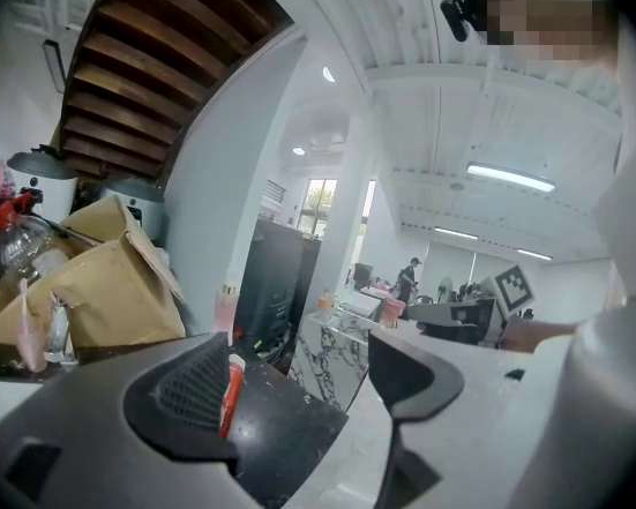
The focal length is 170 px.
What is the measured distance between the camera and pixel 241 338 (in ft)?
3.332

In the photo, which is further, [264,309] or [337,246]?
[337,246]

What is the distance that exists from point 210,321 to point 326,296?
27.52 inches

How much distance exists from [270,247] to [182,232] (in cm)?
75.9

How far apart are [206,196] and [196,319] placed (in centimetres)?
79.3

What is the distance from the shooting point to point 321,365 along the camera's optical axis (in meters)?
0.987

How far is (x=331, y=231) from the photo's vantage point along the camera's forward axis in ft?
4.897

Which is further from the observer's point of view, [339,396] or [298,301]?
[298,301]

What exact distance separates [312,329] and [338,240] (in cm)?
74.6

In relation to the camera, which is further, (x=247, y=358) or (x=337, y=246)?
(x=337, y=246)

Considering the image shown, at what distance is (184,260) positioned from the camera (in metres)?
1.048

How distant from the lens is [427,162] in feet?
7.589

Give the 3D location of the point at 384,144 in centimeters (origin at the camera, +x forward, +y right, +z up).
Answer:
(225.5, 101.8, 160.9)

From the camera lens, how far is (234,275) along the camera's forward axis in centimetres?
79.8

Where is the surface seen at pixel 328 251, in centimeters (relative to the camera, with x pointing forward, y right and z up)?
(149.1, 8.9, 3.0)

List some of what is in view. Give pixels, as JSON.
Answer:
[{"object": "red bottle", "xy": [231, 388]}]

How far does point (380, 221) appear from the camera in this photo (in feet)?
15.781

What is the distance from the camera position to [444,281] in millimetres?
4728
